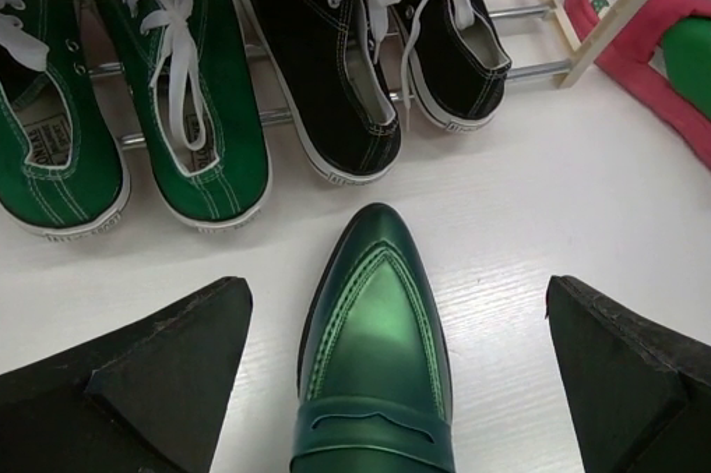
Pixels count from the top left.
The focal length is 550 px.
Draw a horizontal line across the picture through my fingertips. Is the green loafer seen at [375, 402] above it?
No.
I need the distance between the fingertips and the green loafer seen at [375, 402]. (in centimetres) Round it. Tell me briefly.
16 cm.
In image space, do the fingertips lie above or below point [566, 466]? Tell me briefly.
In the photo, the fingertips are above point [566, 466].
